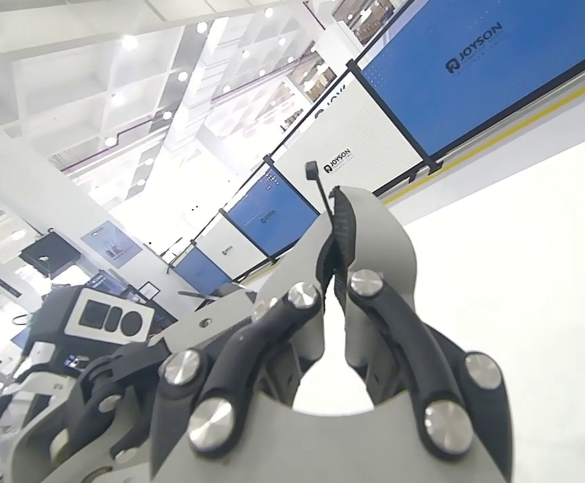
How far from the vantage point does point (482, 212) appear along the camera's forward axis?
40.0 cm

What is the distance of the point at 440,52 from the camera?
1.84 meters

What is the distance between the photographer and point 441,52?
1.84 meters

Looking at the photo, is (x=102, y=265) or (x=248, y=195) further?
(x=102, y=265)

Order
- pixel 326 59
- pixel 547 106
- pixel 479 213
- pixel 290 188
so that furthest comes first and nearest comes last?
pixel 326 59, pixel 290 188, pixel 547 106, pixel 479 213

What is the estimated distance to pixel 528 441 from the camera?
19.3 cm

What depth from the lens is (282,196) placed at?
3.35 meters

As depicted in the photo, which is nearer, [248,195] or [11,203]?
[248,195]

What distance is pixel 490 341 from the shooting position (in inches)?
10.42

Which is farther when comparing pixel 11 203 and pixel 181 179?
pixel 181 179

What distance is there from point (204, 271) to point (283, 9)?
23.181 ft

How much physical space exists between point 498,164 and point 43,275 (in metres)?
6.58

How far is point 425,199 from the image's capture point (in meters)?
2.11

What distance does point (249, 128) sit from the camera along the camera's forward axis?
771.4cm

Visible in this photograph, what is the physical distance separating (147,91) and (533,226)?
8732mm

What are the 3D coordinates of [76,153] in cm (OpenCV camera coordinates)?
(-473.2, -203.3, 758.8)

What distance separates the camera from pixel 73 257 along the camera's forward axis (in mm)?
5643

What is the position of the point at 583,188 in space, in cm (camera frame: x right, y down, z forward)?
(32.3, -5.8, 28.6)

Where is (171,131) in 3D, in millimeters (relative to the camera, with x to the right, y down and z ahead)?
(-2781, -2693, 7729)

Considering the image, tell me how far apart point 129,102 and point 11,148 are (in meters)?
2.70

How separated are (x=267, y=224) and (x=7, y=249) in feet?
18.01

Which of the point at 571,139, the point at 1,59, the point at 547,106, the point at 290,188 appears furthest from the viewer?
the point at 1,59

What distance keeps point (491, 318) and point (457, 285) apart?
7.2 centimetres
